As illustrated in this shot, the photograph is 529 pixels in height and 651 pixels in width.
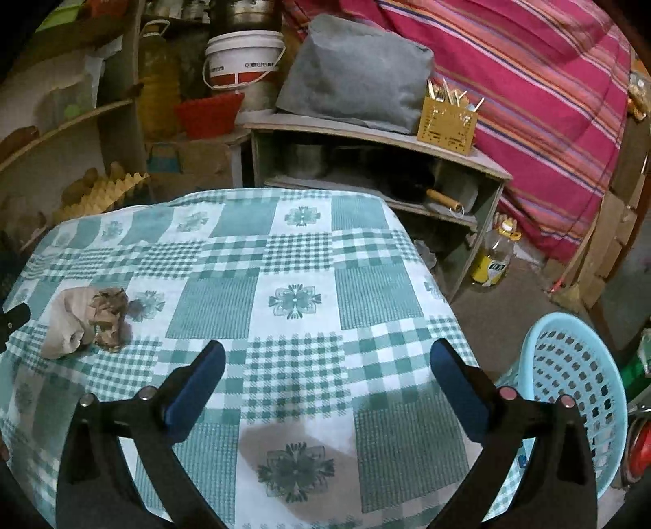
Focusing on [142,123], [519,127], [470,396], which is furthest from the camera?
[519,127]

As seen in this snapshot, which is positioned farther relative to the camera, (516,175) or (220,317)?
(516,175)

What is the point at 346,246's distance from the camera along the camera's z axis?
302mm

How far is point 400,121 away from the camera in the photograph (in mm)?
611

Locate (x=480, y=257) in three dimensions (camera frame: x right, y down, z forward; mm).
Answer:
(653, -41, 921)

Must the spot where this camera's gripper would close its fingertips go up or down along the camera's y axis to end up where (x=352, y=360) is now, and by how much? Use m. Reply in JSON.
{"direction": "down", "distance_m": 0.039}

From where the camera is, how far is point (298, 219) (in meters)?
0.342

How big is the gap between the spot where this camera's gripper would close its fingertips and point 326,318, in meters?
0.093

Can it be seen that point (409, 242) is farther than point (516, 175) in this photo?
No

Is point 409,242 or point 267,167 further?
point 267,167

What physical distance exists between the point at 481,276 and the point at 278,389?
103.8cm

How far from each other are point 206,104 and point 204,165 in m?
0.193

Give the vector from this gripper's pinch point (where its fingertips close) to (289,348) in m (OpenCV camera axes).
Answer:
(-0.032, 0.030, 0.067)

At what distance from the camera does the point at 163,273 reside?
9.69 inches

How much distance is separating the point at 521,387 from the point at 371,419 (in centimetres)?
13.5

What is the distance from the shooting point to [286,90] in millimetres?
716

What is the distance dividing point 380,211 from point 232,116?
0.586 m

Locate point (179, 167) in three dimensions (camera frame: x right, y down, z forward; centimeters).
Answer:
(-43.2, -29.3, 60.3)

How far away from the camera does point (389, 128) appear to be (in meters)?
0.626

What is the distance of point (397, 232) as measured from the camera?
1.100 feet

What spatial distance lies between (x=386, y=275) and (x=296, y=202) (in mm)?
183

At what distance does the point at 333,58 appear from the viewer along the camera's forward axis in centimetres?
53.7

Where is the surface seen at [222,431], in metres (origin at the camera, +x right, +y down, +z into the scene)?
(-0.073, 0.115, 0.137)

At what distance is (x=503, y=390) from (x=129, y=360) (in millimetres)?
262

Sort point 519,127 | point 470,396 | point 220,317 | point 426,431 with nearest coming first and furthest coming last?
point 470,396, point 426,431, point 220,317, point 519,127

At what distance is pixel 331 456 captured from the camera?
13.1cm

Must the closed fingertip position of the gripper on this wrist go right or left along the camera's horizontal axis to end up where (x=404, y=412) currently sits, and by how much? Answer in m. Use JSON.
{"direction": "right", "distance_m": 0.057}
